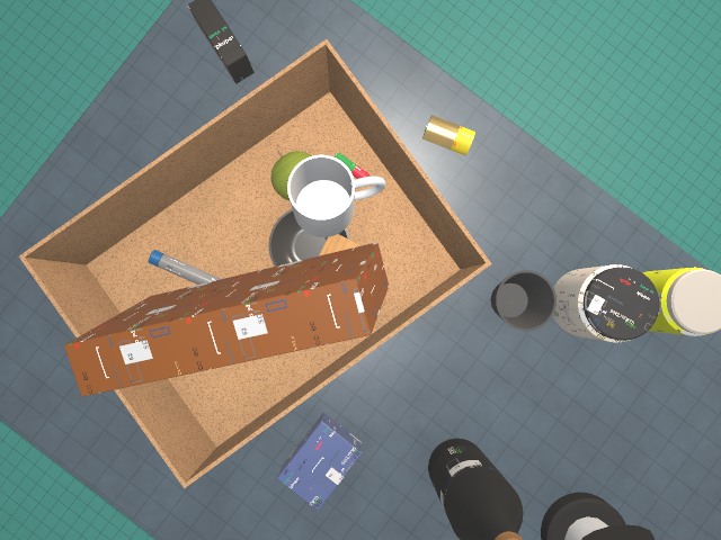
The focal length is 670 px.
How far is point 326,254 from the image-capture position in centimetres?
78.2

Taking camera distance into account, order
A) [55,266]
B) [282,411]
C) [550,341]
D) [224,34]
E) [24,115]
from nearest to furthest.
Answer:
[282,411]
[55,266]
[224,34]
[550,341]
[24,115]

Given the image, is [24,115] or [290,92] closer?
[290,92]

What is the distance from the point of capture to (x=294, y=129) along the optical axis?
0.889 meters

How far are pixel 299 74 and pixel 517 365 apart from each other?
0.458 m

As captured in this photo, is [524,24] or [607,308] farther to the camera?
[524,24]

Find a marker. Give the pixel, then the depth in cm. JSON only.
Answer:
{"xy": [180, 268], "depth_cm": 81.1}

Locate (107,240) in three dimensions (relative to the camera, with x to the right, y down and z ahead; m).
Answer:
(-0.316, -0.037, 0.842)

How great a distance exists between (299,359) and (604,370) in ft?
1.314

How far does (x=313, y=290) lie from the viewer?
0.597m

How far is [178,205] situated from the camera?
88.2cm

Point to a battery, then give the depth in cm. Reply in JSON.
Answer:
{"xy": [448, 135], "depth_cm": 86.3}

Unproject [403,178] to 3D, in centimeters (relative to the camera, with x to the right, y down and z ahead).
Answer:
(5.3, -11.2, 82.3)

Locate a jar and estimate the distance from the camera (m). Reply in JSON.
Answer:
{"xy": [606, 303], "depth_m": 0.756}

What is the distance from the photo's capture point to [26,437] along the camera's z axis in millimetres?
870

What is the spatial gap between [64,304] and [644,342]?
28.10 inches

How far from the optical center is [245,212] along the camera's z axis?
2.899 ft

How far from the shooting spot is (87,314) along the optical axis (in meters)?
0.766

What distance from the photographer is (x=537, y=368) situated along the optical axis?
2.902ft

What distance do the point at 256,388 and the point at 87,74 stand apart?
1.105 meters

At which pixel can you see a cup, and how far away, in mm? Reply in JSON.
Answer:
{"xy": [524, 300], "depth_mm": 884}
